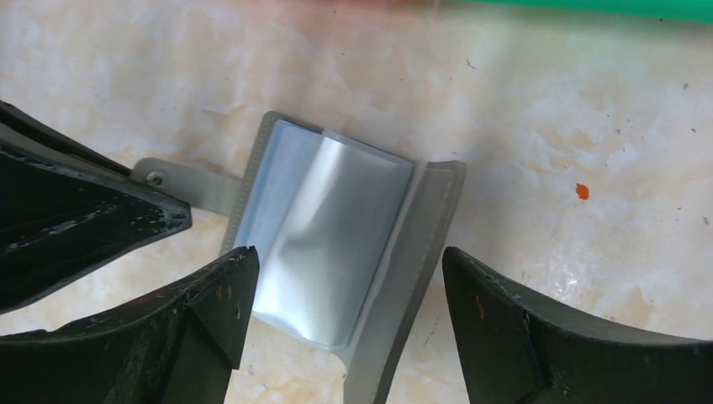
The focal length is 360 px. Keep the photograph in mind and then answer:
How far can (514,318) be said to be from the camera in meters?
0.083

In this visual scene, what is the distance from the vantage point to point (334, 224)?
0.160 metres

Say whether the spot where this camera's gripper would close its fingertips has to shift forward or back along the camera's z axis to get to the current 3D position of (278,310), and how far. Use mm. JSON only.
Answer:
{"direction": "forward", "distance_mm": 20}

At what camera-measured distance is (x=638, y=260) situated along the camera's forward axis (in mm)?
149

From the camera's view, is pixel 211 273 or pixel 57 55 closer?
pixel 211 273

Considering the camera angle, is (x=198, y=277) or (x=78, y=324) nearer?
(x=78, y=324)

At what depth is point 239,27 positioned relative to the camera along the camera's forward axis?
0.198 metres

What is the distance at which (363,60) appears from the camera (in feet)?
0.589

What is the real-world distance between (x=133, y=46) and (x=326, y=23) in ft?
0.408

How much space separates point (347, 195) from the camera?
0.520 ft

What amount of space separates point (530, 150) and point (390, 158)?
0.062 metres

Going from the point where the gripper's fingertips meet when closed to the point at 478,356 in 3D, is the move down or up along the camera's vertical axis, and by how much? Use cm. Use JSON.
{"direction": "down", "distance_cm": 2.4}

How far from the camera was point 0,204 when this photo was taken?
0.122 m

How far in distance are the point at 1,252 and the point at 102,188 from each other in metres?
0.038

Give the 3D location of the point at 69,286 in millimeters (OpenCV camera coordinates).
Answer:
(-188, 54, 234)

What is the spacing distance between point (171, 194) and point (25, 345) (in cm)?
18.0

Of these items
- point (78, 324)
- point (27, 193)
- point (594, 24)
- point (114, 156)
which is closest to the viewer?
point (78, 324)

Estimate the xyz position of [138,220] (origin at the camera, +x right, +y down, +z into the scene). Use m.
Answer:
(-0.096, 0.007, 0.159)

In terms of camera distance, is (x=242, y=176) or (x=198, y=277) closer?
(x=198, y=277)

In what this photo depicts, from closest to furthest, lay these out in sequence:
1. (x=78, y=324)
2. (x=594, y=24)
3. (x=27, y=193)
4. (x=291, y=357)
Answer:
1. (x=78, y=324)
2. (x=27, y=193)
3. (x=594, y=24)
4. (x=291, y=357)

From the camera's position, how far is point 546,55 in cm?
15.8

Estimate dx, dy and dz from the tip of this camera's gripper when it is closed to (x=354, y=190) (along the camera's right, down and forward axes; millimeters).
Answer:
(3, -26, 10)

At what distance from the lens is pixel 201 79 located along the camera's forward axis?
0.205 metres

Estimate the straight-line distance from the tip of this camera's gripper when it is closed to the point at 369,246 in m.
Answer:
0.018

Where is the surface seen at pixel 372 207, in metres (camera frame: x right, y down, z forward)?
(0.007, 0.001, 0.161)

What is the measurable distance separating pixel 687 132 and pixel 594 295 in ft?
0.247
